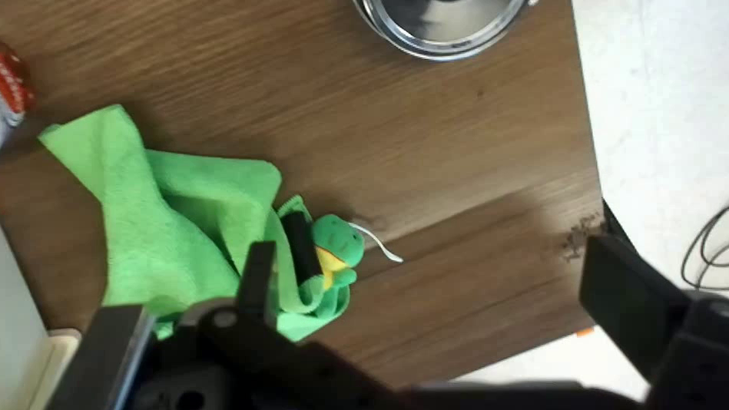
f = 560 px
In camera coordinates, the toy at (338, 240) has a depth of 0.40 m.
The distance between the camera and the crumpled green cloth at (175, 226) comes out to 0.35 m.
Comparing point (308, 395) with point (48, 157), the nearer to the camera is point (308, 395).
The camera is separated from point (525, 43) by 0.38 m.
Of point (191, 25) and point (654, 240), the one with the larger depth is point (654, 240).
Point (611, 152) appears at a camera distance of 1.34 m.
